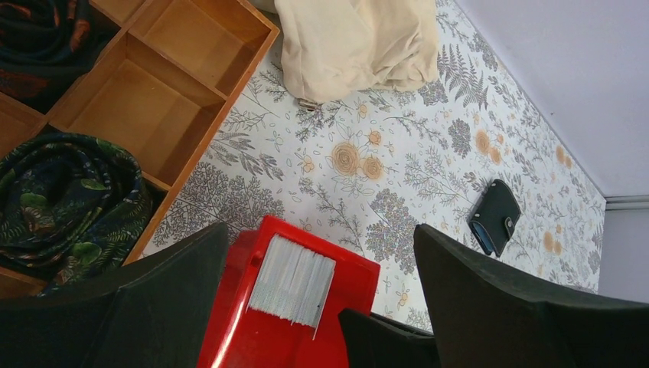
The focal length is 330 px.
Q: What's the camera depth reading for point (500, 317)? Measure in m.
A: ~0.077 m
Q: Could you estimate how far point (607, 132) is from the camera? Measure in m.
A: ~0.671 m
Q: Which sits closer to the camera, point (511, 56) or point (253, 175), in this frame?
A: point (253, 175)
Q: Please determine whether point (76, 53) is closer to the camera than point (172, 339).
A: no
Q: Has point (62, 56) got more than 0.1 m of space between it and the camera?
A: yes
